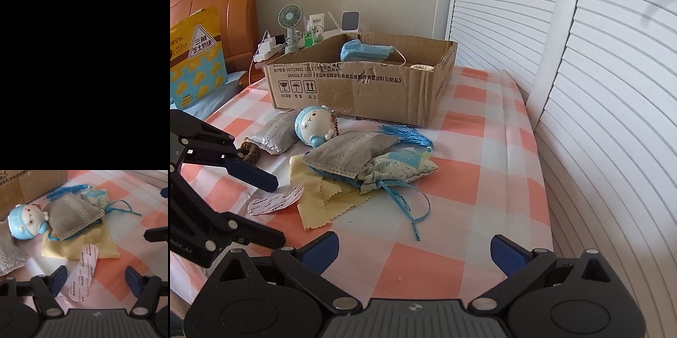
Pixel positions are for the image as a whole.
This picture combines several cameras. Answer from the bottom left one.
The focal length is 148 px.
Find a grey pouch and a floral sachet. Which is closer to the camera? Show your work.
Grey pouch: at (70, 215), depth ≈ 19.0 cm
Floral sachet: at (96, 198), depth ≈ 21.8 cm
Depths: 19.0 < 21.8
Closer to the camera: grey pouch
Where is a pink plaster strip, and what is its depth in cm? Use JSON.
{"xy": [84, 270], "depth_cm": 16.3}
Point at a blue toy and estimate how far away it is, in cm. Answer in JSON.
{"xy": [27, 221], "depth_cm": 16.3}
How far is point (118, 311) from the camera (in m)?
0.060
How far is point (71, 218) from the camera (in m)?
0.187
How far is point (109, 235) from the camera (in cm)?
20.3
